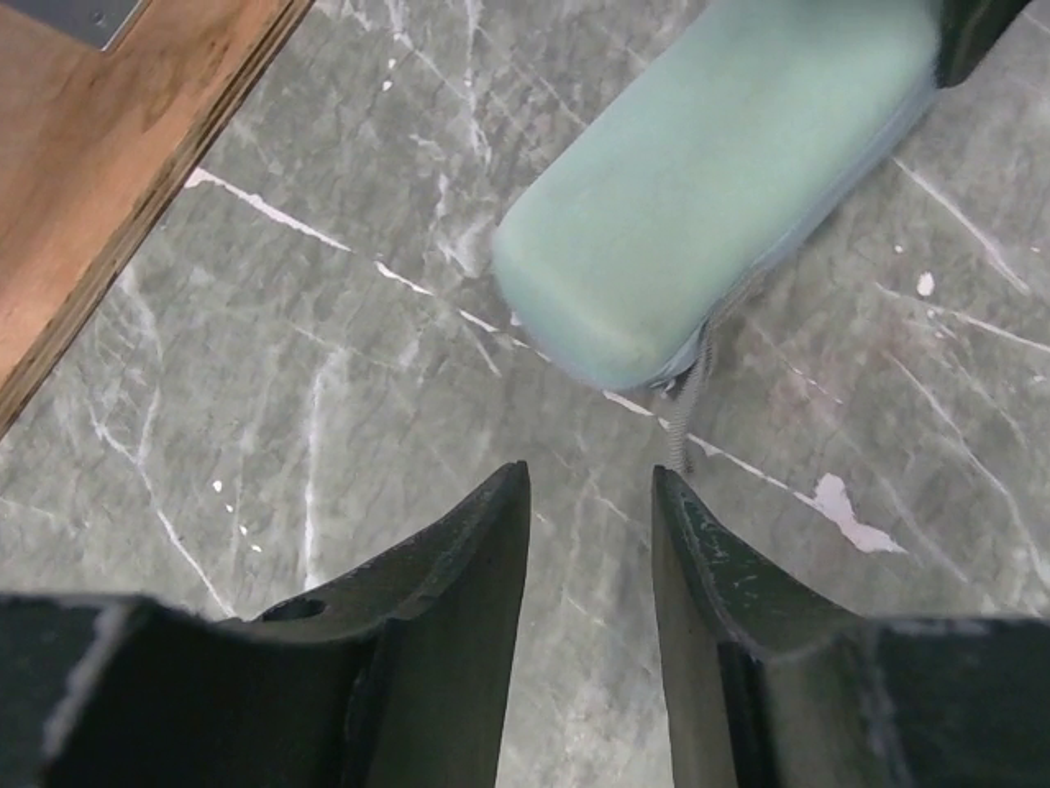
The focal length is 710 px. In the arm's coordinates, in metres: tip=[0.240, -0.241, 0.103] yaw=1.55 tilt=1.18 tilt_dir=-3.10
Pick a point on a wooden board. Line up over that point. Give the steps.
Wooden board: at (71, 127)
Spot straight below the gripper: (642, 529)
Gap right in the picture ≈ -0.241 m
Gap up in the picture ≈ 0.167 m
Picture right, in the arm's axes = (cos(yaw), sin(yaw)) = (cos(1.55), sin(1.55)) = (0.021, 1.000)
Picture up, in the arm's axes = (-sin(yaw), cos(yaw)) = (-1.000, 0.021)
Move = gap right · picture right + gap up · picture up = -0.241 · (0.021, 1.000) + 0.167 · (-1.000, 0.021) = (-0.172, -0.237) m
Target = tip + move = (0.240, -0.241) + (-0.172, -0.237) = (0.068, -0.478) m
Length of the move = √((-0.172)² + (-0.237)²) = 0.293 m
Lined up before moving (within 0.02 m)? 0.293 ≥ 0.02, so no
